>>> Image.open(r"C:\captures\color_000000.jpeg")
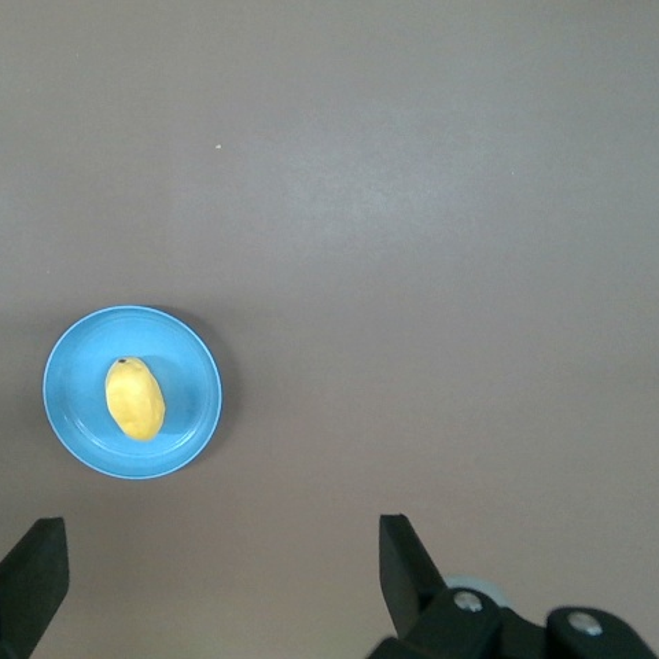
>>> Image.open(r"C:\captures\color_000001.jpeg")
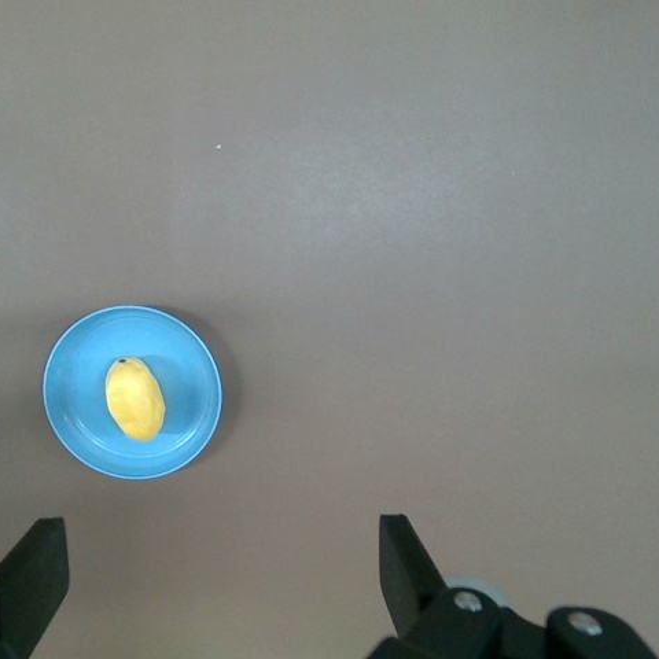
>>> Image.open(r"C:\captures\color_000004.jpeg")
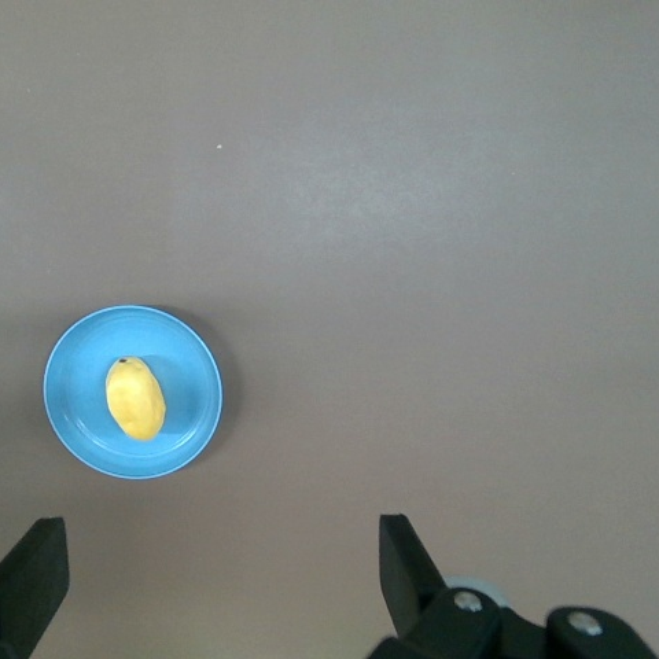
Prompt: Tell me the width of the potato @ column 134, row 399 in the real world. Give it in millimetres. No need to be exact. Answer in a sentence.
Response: I'd put it at 56 mm.

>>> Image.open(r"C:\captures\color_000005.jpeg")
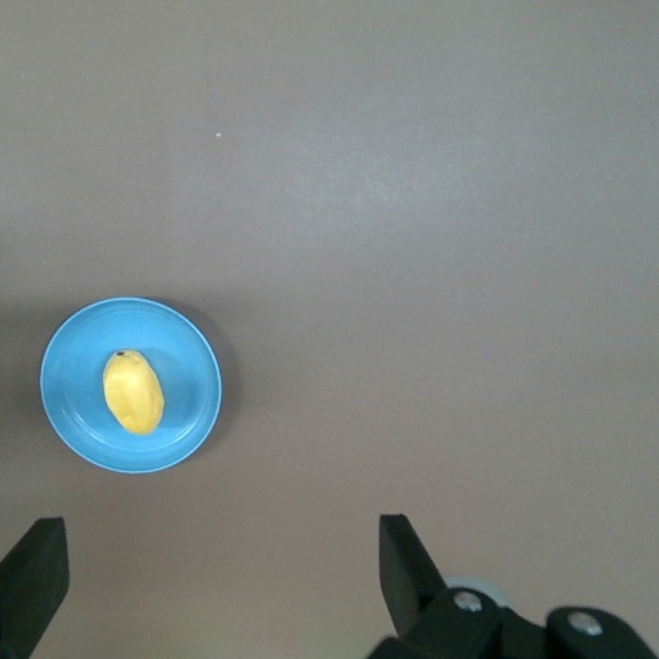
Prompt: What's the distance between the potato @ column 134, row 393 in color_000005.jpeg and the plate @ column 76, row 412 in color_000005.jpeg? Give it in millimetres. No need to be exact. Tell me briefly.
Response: 108 mm

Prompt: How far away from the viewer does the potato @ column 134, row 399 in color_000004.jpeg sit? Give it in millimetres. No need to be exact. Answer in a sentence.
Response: That's 535 mm.

